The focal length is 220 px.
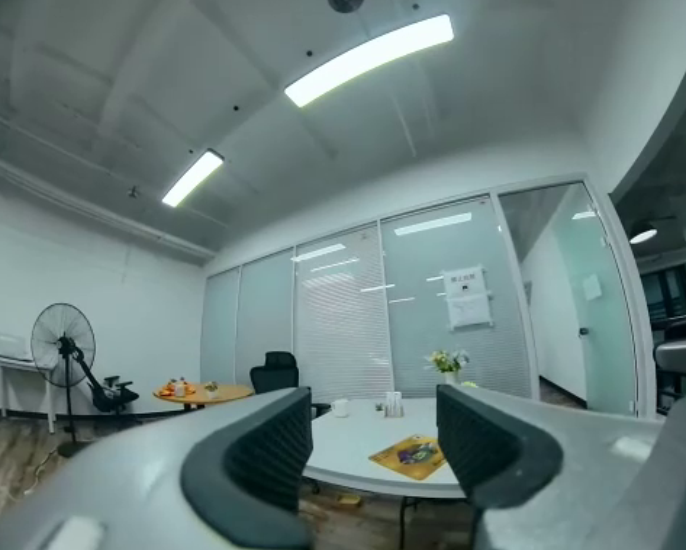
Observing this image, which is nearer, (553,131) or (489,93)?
(553,131)

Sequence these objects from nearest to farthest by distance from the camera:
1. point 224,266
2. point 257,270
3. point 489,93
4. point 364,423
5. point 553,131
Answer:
point 364,423 → point 553,131 → point 489,93 → point 257,270 → point 224,266

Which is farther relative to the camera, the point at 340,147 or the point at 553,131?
the point at 340,147

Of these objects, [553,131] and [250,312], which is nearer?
[553,131]

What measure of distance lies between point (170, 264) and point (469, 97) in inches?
187.24

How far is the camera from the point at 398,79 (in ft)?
5.57

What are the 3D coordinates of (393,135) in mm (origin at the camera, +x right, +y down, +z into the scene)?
(560, -1661, 2296)

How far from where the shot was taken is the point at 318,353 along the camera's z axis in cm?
207.4

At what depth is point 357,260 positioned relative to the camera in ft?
6.91

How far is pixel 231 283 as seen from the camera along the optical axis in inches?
124.51

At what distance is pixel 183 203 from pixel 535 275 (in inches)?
166.95

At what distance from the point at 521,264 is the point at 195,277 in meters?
4.55

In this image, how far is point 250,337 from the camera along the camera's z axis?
2.65 meters

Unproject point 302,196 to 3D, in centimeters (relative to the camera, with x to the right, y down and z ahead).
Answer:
(-54.2, -102.0, 278.6)

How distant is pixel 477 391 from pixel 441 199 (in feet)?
6.66

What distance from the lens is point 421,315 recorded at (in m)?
1.66

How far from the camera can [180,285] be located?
3.30 m

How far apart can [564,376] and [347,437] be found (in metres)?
2.19

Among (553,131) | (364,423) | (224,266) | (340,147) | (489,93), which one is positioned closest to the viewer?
(364,423)

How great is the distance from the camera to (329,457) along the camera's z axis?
660 millimetres

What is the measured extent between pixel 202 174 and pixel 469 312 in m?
2.78

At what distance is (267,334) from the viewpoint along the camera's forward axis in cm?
250.4

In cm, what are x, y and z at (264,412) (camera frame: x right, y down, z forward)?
(-2.9, 4.8, 6.9)
